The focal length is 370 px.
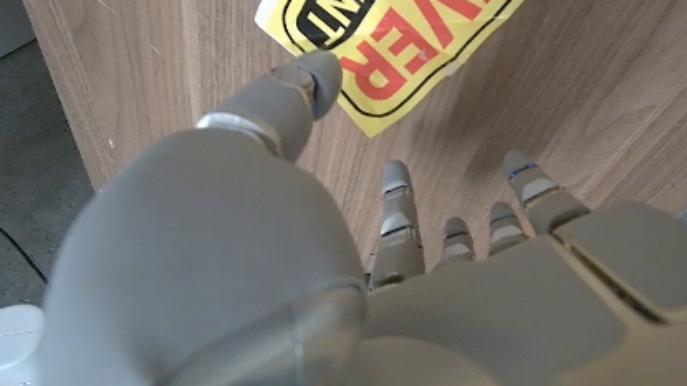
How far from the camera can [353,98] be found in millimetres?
209

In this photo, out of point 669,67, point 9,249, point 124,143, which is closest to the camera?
point 669,67

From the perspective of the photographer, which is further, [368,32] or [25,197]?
[25,197]

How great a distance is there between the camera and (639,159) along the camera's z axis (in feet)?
0.683

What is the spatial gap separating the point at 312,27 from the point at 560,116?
6.12 inches

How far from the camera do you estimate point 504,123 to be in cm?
21.9

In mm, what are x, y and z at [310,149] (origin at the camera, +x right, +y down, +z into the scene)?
(-22, -30, 280)

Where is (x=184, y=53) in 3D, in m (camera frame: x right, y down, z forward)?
(-0.100, -0.083, 0.253)

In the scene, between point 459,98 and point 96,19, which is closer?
point 459,98

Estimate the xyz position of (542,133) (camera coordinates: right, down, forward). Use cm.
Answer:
(12.6, -3.4, 21.6)

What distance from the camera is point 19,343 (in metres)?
0.435

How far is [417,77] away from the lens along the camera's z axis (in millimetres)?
194

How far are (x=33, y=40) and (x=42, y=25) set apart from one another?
122.6 cm

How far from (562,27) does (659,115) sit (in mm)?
80

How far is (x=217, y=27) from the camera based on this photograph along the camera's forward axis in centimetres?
23.2

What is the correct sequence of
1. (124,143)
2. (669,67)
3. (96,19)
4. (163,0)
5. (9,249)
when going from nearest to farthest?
(669,67), (163,0), (96,19), (124,143), (9,249)

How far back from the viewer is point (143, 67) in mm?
269

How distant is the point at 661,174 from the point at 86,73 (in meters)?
0.397

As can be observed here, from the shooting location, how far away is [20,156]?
3.329ft

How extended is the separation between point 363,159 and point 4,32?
1325mm

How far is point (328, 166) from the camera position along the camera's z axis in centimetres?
28.6

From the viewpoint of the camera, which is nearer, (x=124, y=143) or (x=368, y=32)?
(x=368, y=32)

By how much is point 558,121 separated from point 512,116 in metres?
0.028
